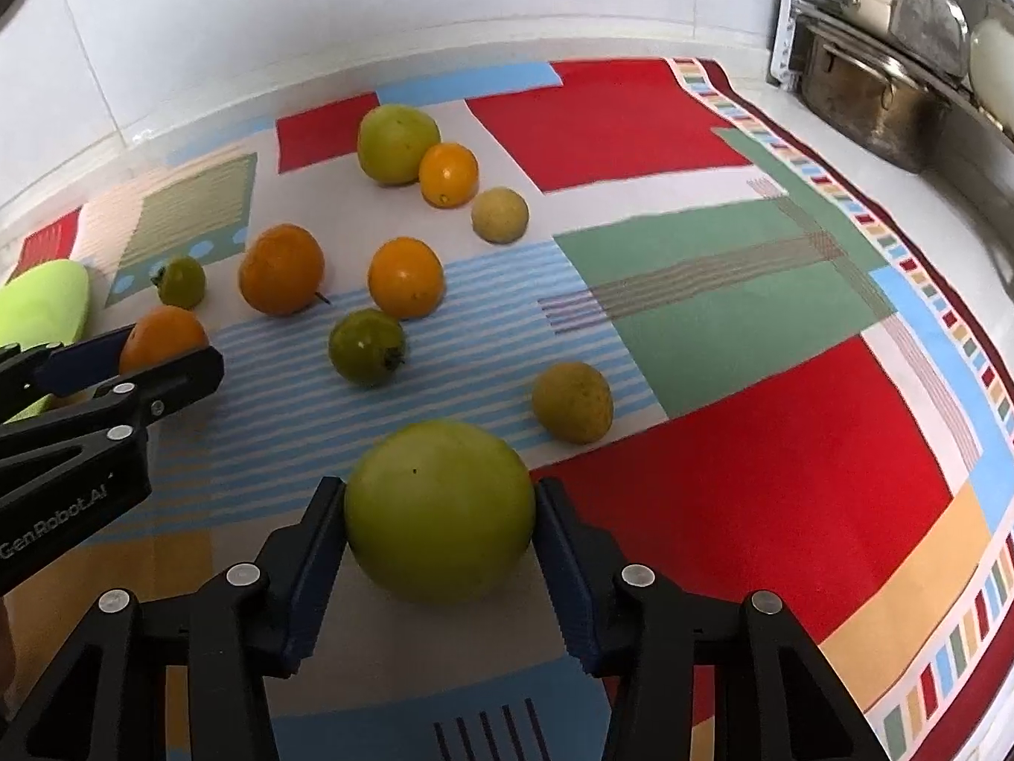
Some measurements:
Tell me the width of the large green fruit near (438, 504) in the real world. A rough figure will do. 4 cm
Let's figure out how wide the orange near (405, 279) is. A rough figure will do. 3 cm
Estimate the distance that separates the orange near (405, 279) and the large green fruit near (438, 504). A rough figure will do. 11 cm
